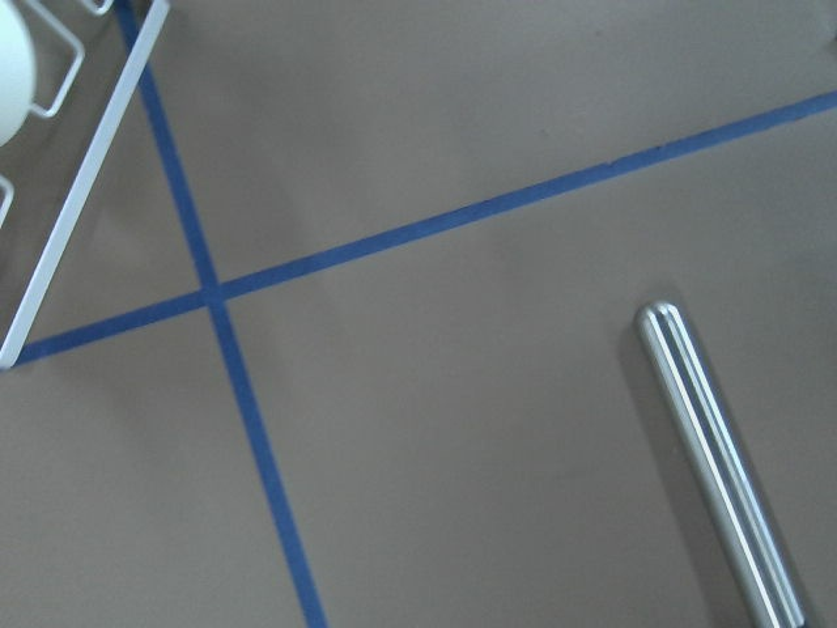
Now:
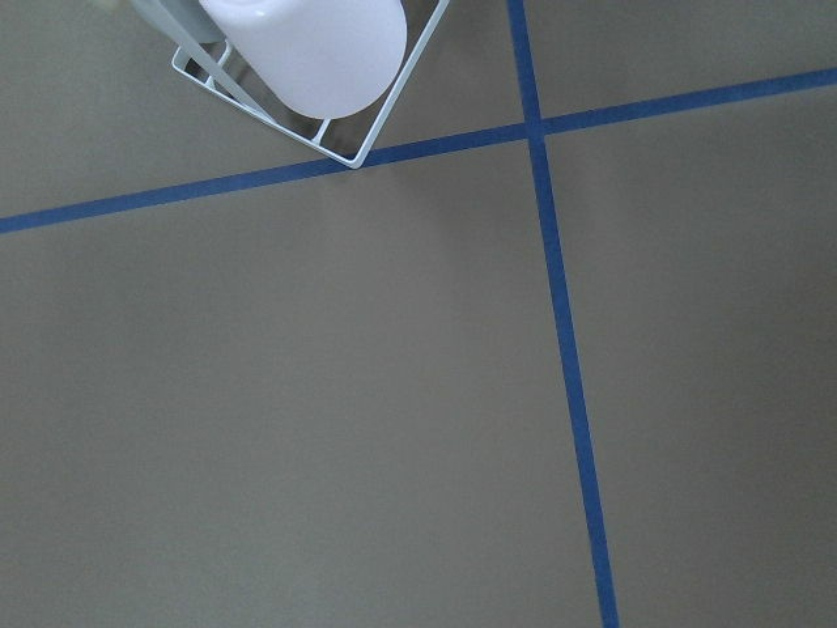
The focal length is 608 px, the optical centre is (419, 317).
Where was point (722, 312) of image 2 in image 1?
[448, 466]
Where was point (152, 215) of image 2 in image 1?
out of view
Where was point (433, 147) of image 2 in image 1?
[99, 330]
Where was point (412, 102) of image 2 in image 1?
[69, 283]
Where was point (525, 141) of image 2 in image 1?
[204, 310]
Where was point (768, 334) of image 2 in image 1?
[501, 482]
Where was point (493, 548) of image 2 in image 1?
out of view
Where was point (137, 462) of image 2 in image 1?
out of view
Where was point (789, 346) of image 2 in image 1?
[525, 491]
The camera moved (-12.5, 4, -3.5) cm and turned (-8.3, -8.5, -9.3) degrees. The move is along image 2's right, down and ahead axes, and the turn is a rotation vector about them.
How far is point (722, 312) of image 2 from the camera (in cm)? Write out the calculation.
In image 1: (448, 466)
Lens distortion: small
Corrected for the turn = (448, 466) rotated by (8.3, 8.5, 9.3) degrees = (520, 387)
Parallax in x = 520 − 722 = -202 px
Pixels from centre = 520 − 419 = 101 px
Depth = (focal length × move right − pixels from centre × move ahead) ÷ parallax = (608 × (-12.5) − 101 × (-3.5)) ÷ (-202) = (-7600 − (-353.5)) ÷ (-202) = -7246.5 ÷ (-202) = 35.9 cm
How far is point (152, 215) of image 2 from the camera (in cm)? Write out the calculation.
In image 1: out of view, so can't triangulate
Depth by eye ≈ 39.6 cm
